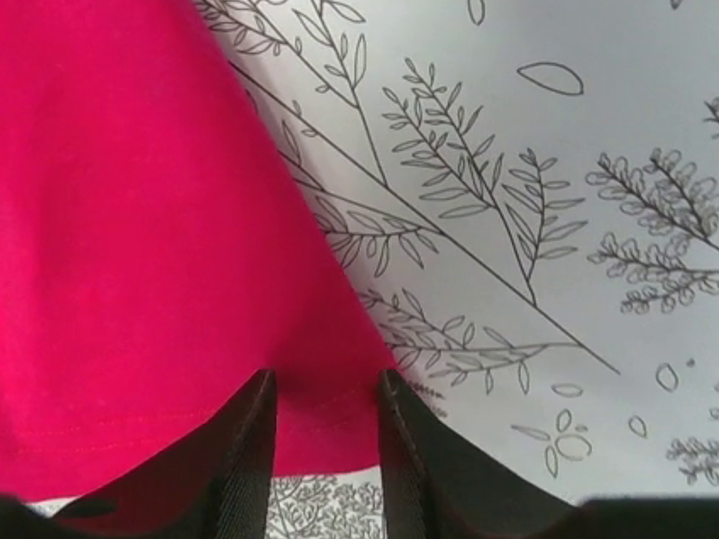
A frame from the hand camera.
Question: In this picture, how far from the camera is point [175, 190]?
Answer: Point [175, 190] sits about 5.8in away.

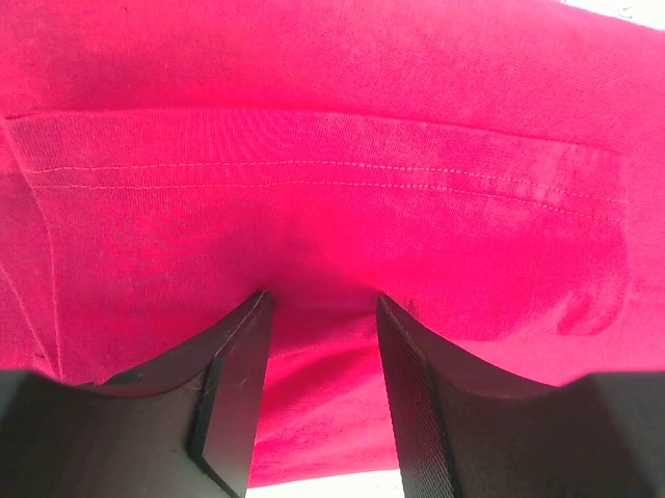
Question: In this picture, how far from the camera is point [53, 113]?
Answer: Point [53, 113] sits about 4.5in away.

